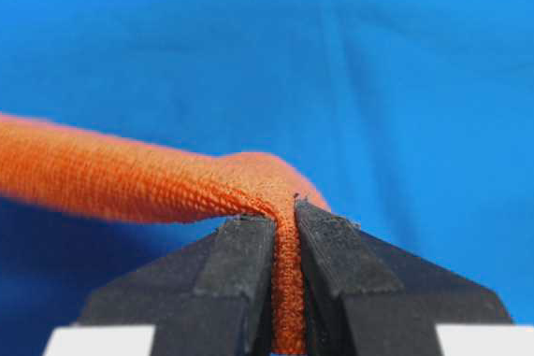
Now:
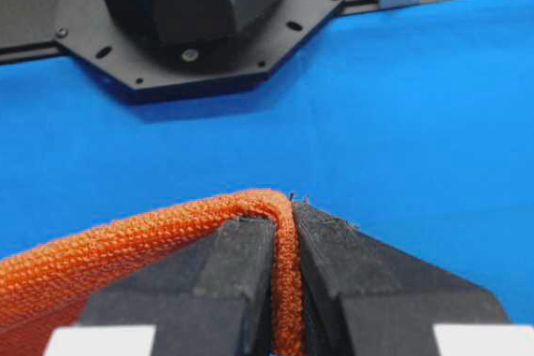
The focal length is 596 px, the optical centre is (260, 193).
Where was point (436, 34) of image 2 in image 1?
out of view
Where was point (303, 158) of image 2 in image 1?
out of view
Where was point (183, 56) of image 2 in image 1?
out of view
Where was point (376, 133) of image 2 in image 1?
out of view
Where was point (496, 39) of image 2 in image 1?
out of view
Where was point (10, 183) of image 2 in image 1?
out of view
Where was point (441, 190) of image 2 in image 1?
out of view
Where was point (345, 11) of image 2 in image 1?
out of view
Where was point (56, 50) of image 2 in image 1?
out of view
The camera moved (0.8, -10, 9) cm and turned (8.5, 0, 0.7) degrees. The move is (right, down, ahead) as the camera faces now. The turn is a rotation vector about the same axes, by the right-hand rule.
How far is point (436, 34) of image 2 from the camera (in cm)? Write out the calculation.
Match in image 1: out of view, so can't triangulate
Depth ≈ 40.3 cm
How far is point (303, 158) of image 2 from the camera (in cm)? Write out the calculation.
Match in image 1: out of view, so can't triangulate
Depth ≈ 35.7 cm
